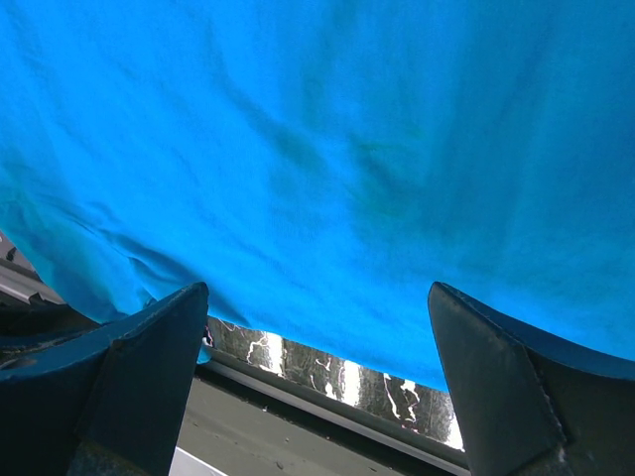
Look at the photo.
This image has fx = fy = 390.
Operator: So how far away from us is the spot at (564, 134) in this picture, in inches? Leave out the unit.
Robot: 4.9
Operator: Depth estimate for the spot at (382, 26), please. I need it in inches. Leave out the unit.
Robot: 5.3
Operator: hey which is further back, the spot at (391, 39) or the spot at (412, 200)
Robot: spot at (412, 200)
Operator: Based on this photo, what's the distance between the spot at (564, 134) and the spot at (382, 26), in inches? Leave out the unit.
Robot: 2.8
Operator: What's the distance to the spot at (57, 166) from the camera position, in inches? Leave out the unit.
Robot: 10.1
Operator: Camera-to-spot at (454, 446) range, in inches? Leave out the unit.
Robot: 8.3
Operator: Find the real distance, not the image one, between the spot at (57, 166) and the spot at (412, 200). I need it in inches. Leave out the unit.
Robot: 9.4
